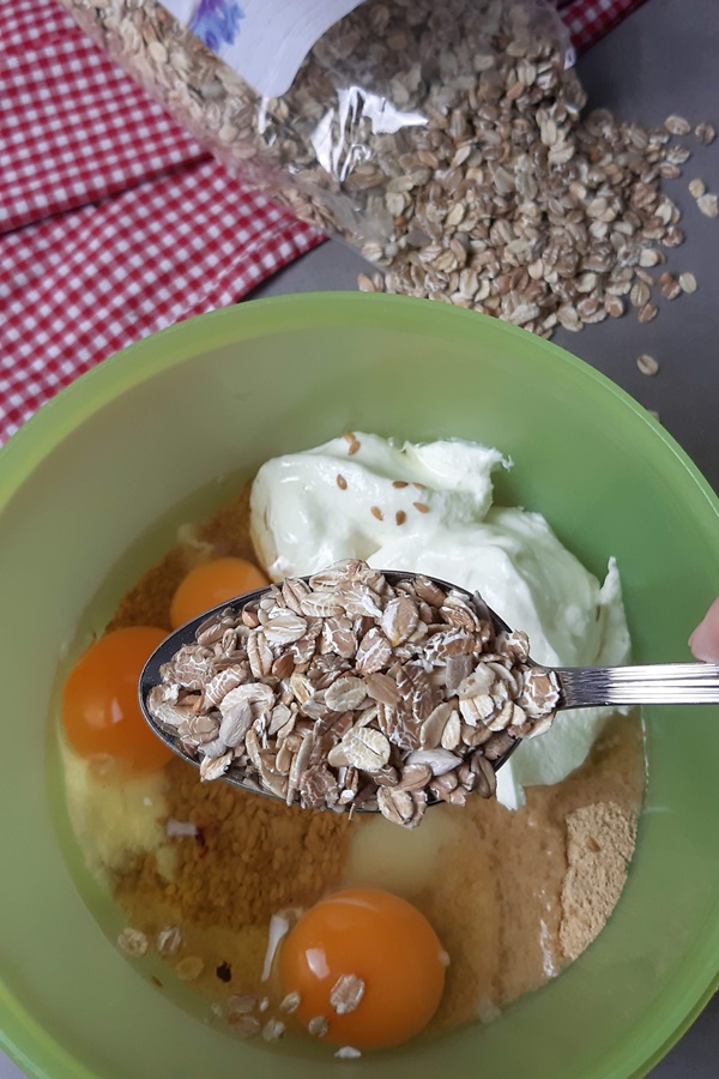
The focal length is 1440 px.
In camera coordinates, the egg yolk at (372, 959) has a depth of 0.35 metres.
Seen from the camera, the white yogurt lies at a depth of 0.36 metres.
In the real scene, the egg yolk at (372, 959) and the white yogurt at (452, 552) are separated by 0.10 metres, point to point.
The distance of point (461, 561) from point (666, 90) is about 0.17 metres.
